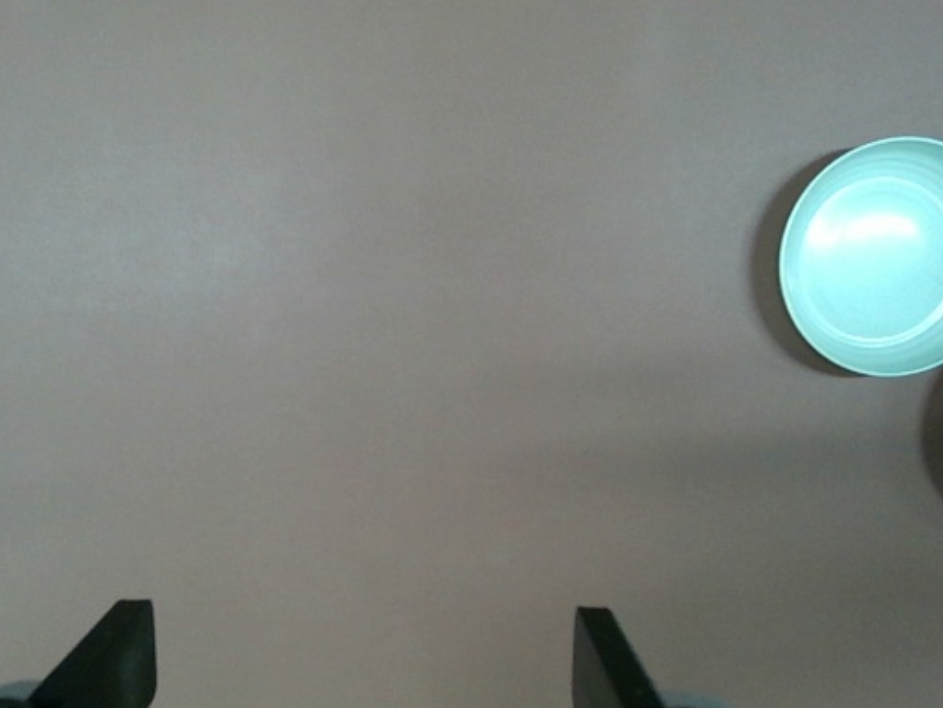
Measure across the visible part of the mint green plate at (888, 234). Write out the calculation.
True size ≈ 19.7 cm
Edge pixels: (886, 140), (886, 376)
Apparent size = 376 - 140 = 236 px
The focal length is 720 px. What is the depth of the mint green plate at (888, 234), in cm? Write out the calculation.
Depth = focal length × true size / apparent size = 720 × 19.7 / 236 = 60.1 cm
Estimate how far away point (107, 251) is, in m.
0.62
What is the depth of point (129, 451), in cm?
63.6
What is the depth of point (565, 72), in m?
0.60
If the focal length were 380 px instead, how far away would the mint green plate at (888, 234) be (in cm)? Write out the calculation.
Depth = focal length × true size / apparent size = 380 × 19.7 / 236 = 31.7 cm
